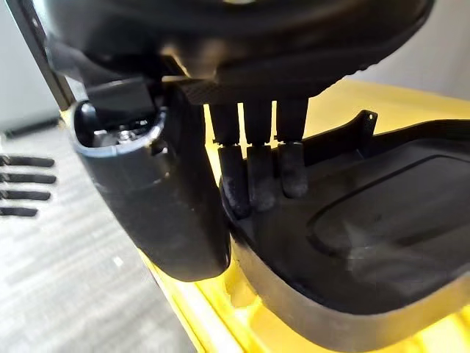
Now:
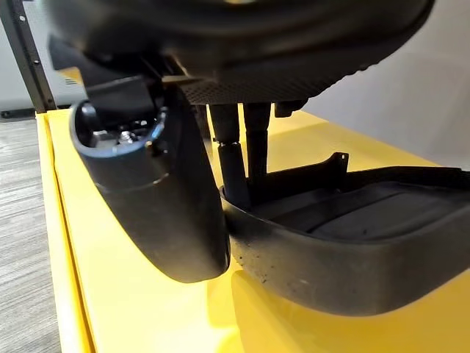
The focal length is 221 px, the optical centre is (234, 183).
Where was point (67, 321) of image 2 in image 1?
hidden
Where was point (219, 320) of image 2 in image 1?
hidden
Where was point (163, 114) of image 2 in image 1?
on the gripper
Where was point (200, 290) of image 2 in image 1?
hidden
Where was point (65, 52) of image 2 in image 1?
on the gripper
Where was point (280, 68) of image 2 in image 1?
on the gripper
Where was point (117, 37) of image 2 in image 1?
on the gripper
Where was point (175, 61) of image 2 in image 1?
on the gripper
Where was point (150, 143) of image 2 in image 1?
on the gripper
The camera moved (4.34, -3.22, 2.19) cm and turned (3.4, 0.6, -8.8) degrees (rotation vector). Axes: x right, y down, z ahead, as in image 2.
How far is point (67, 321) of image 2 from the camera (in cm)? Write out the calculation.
Match in image 1: hidden, so can't triangulate
Depth by eye ≈ 15.4 cm
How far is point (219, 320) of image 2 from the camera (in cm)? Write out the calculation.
Match in image 1: hidden, so can't triangulate
Depth by eye ≈ 15.9 cm
